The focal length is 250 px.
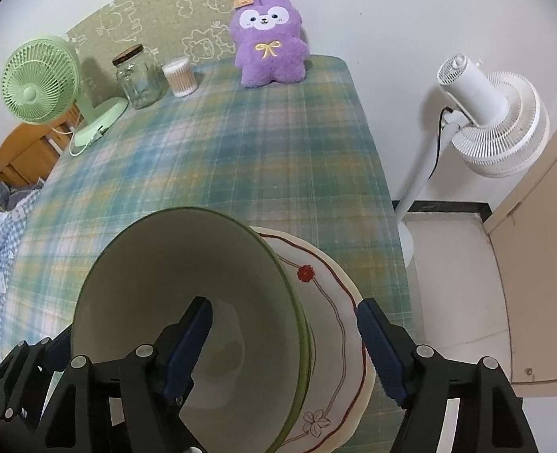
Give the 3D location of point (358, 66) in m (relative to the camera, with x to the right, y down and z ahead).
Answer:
(0.188, -0.388, 0.478)

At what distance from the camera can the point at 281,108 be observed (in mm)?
355

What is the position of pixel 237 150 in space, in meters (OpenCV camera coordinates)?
(-0.055, -0.101, 0.315)

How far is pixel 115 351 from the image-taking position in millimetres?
100

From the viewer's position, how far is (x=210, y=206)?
0.900ft

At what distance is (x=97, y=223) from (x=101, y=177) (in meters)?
0.101

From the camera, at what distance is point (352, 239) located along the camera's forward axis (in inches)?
9.17

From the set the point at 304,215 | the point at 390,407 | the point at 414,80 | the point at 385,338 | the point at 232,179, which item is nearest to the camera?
the point at 385,338

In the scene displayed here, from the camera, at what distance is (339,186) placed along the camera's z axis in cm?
26.6

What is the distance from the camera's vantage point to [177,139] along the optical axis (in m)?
0.351

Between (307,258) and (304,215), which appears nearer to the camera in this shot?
(307,258)

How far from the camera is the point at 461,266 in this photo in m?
0.879

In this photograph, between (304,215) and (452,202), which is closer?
(304,215)

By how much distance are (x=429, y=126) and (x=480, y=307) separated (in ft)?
2.662

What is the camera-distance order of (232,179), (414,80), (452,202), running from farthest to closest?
(452,202)
(414,80)
(232,179)

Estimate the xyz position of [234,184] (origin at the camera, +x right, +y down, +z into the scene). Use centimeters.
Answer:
(-5.3, -5.0, 28.6)

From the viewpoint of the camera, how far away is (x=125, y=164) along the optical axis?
344 mm

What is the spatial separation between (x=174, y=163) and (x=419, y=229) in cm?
104.5

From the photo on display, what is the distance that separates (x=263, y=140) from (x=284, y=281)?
27.3cm

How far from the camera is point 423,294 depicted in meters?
0.856

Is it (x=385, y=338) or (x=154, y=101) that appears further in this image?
(x=154, y=101)

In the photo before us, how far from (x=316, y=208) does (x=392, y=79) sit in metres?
0.496

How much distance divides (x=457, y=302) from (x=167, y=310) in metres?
1.109
